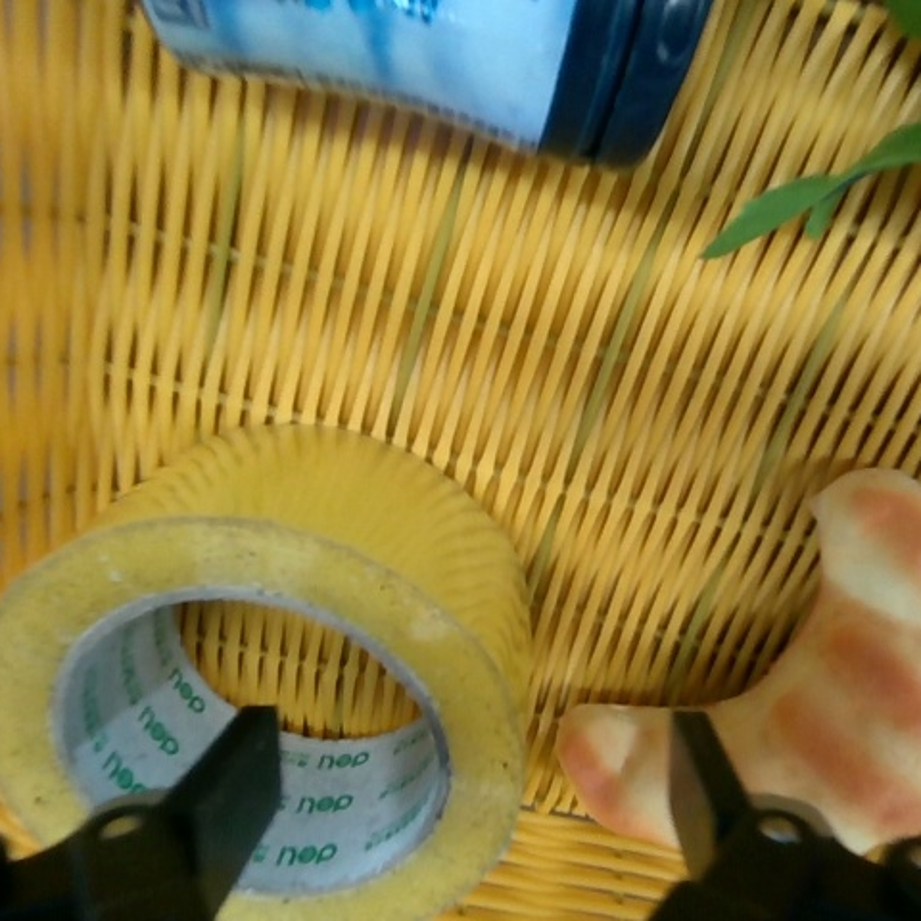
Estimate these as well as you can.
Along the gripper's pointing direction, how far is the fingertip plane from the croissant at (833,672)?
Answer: Approximately 0.3in.
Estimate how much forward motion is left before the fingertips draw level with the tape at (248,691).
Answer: I'd say 1.5in.
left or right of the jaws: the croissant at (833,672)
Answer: That's right.
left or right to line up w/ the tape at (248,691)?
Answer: Going by the photo, left.
